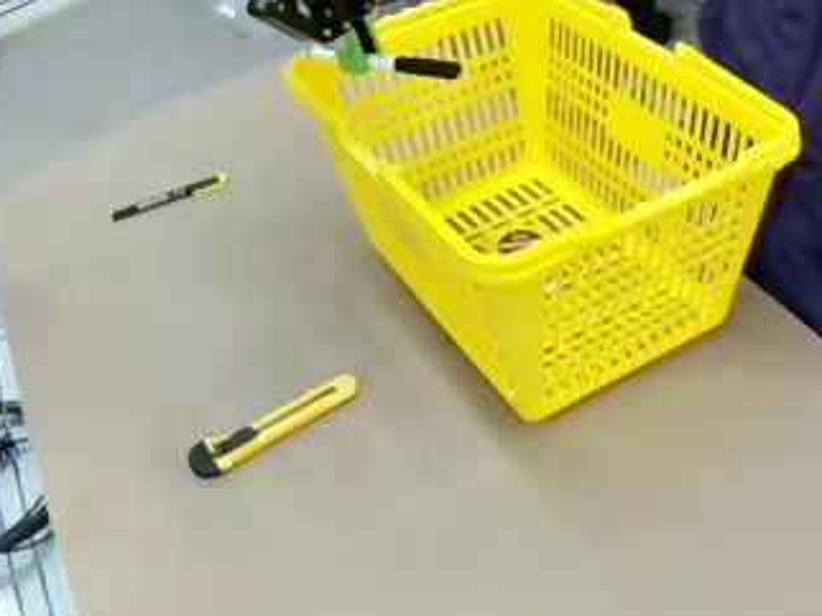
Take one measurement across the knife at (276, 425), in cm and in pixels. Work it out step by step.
Actual size ≈ 14.3 cm
Endpoints: (193, 467), (357, 385)
Size in the image = √((357 - 193)² + (467 - 385)²) = 183 px
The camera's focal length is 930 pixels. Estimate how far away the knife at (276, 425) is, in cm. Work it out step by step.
Depth = focal length · actual size / size in the image = 930 · 14.3 / 183 = 72.7 cm
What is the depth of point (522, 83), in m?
0.819
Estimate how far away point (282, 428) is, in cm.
70.6
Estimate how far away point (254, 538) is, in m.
0.653
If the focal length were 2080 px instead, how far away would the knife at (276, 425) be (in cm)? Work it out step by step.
Depth = focal length · actual size / size in the image = 2080 · 14.3 / 183 = 162.5 cm
